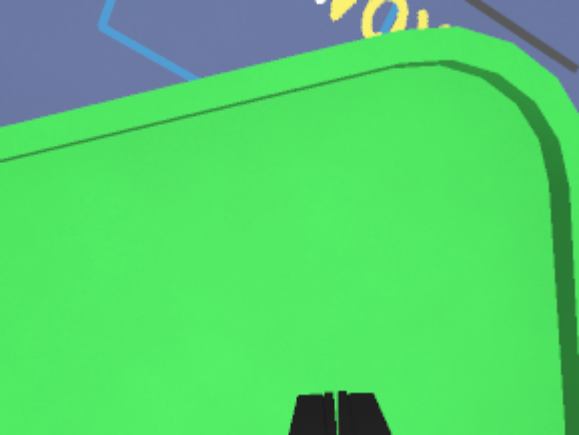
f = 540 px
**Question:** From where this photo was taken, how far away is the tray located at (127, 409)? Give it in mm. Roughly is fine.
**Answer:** 121mm.

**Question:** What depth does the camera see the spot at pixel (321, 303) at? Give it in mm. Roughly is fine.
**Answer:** 117mm.

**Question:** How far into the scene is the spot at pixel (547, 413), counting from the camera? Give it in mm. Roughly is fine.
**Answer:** 119mm.

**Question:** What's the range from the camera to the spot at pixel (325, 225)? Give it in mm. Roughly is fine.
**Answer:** 114mm.

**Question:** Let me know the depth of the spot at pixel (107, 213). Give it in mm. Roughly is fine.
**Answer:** 115mm.

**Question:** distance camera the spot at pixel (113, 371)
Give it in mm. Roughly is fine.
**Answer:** 120mm.

